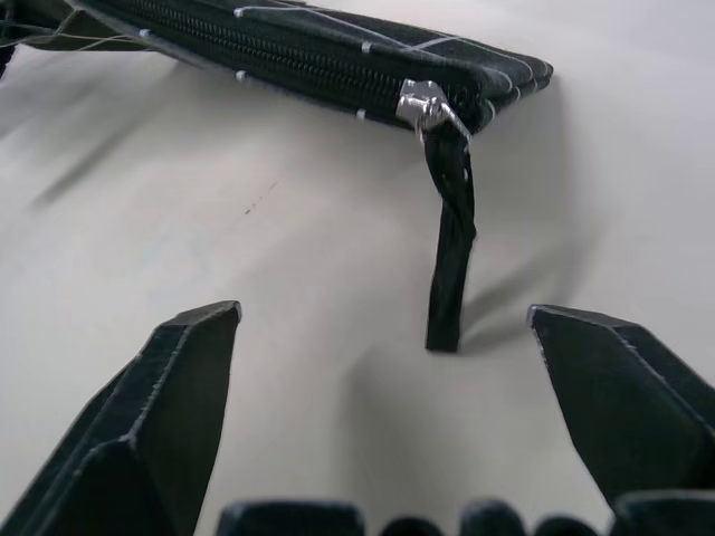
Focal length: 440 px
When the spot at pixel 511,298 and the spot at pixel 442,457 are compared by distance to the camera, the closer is the spot at pixel 442,457.
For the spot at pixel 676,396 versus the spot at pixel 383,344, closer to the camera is the spot at pixel 676,396.
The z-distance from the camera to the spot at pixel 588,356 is 8.0 cm.
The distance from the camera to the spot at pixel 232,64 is 12.5 cm.
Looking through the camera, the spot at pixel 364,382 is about 14.2 cm away.
